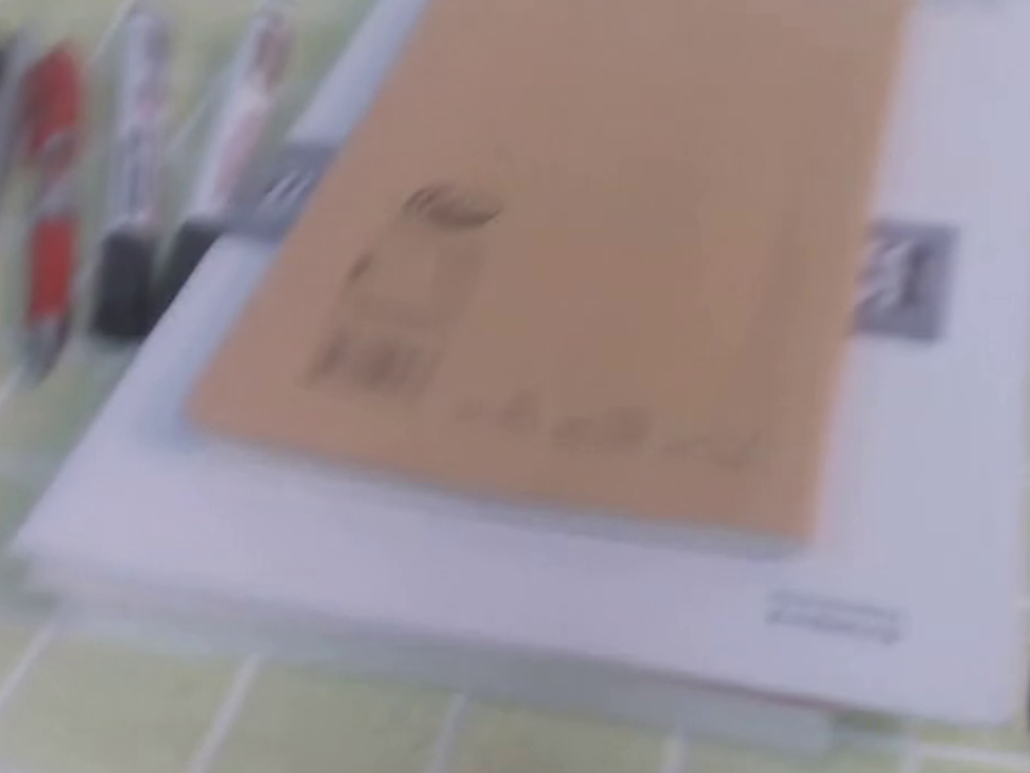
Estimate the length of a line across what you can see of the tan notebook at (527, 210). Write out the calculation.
Actual size ≈ 14.0 cm
Edges: (330, 174), (857, 272)
Size in the image = √((857 − 330)² + (272 − 174)²) = 536 px
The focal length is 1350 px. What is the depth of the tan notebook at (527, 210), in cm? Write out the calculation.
Distance = focal length × actual size / size in the image = 1350 × 14.0 / 536 = 35.3 cm
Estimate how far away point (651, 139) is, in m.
0.37
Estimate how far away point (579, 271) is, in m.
0.34
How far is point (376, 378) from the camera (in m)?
0.31
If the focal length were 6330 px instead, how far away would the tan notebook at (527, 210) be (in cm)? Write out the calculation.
Distance = focal length × actual size / size in the image = 6330 × 14.0 / 536 = 165.3 cm
